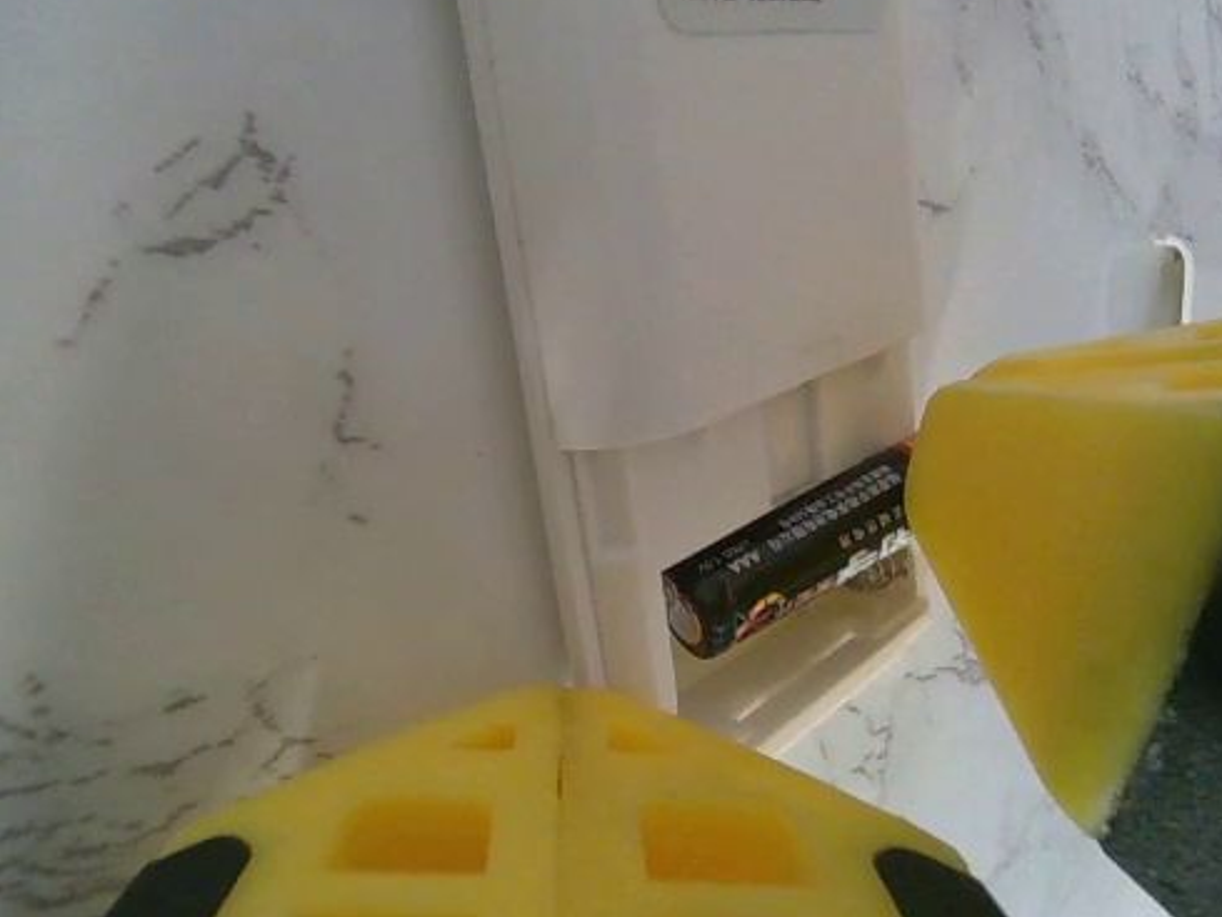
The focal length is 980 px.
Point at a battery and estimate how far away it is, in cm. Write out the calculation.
Position in the image: (838, 528)
Opposite edges: (775, 508), (821, 591)
Size in pixels = √((821 - 775)² + (591 - 508)²) = 95 px
Physical size ≈ 1.0 cm
Depth = focal length × physical size / size in pixels = 980 × 1.0 / 95 = 10.3 cm
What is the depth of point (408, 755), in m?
0.08
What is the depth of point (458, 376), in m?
0.09
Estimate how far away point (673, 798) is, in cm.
7.0
